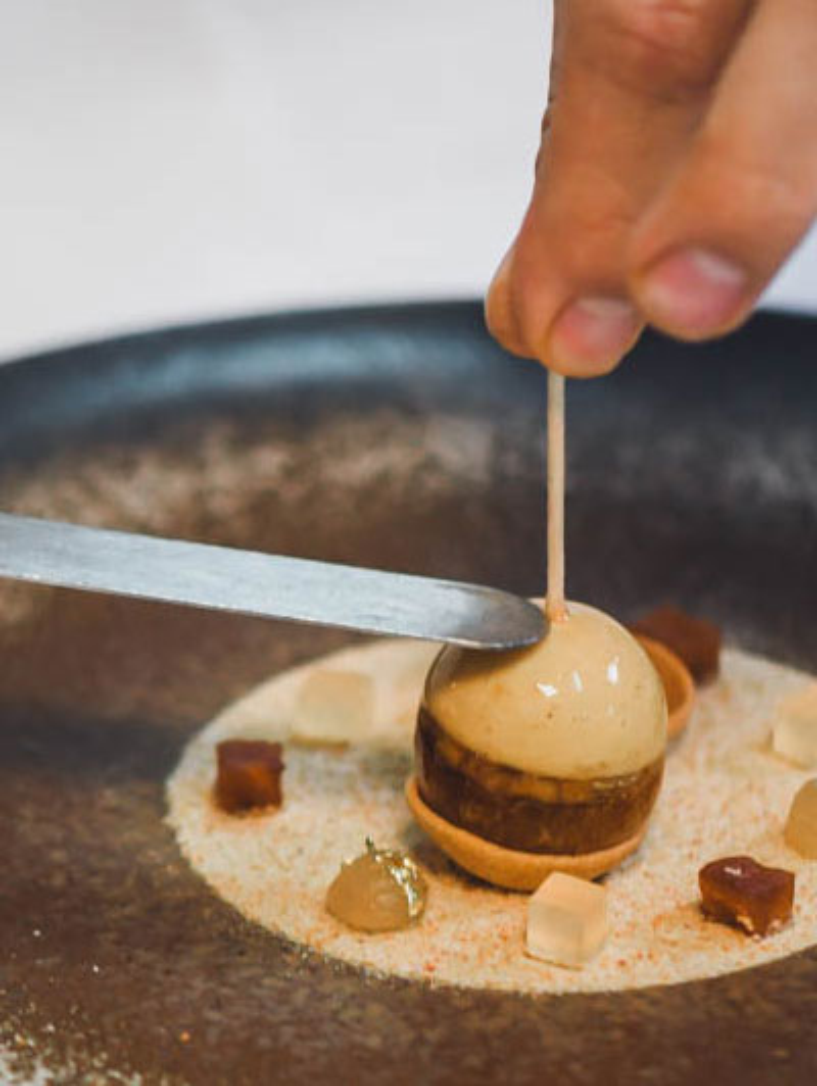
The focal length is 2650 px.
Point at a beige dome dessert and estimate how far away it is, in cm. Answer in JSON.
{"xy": [542, 752], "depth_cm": 36.1}
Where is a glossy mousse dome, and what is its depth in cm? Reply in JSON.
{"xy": [556, 701], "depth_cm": 36.1}
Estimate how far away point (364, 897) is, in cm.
36.9
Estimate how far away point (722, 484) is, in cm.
48.0
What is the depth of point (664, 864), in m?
0.39
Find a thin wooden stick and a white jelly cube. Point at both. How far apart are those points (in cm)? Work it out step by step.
Thin wooden stick: pixel (556, 499), depth ≈ 36.2 cm
White jelly cube: pixel (566, 921), depth ≈ 35.7 cm
Gap in the image plane ≈ 5.7 cm
Depth gap = 36.2 - 35.7 = 0.5 cm
Distance = sqrt(gap in the image plane^2 + depth gap^2) = sqrt(5.7^2 + 0.5^2) = 5.7 cm
